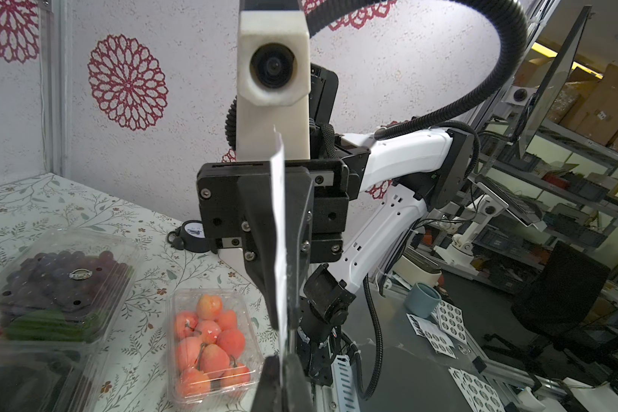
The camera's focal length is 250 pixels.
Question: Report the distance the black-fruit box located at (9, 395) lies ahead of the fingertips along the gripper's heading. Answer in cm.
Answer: 8.1

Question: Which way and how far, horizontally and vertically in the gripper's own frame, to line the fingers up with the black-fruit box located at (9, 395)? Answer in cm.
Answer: 26.3 left; 15.6 down

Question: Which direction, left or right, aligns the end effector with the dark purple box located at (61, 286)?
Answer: left

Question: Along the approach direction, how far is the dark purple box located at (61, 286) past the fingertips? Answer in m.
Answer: 0.202

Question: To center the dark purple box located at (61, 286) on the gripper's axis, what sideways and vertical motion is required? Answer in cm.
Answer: 30.0 left; 13.3 down

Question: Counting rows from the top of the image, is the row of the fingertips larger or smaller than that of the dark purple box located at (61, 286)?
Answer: larger

